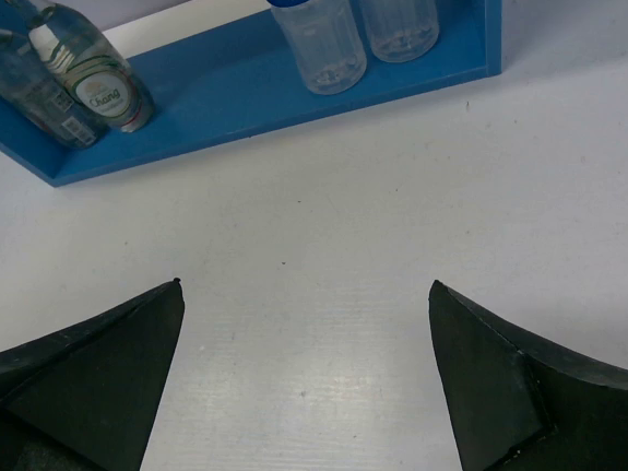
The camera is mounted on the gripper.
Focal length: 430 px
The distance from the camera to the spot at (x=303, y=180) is 0.387 m.
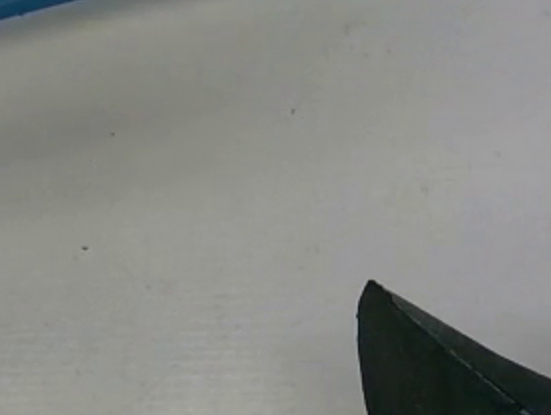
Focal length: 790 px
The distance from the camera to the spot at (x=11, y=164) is 0.373 m.
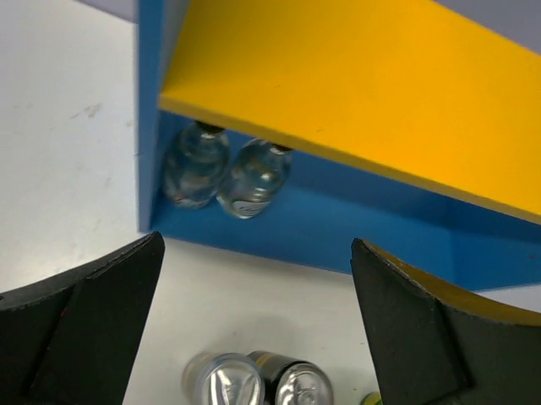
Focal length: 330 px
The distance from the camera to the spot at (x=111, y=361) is 0.103 m.
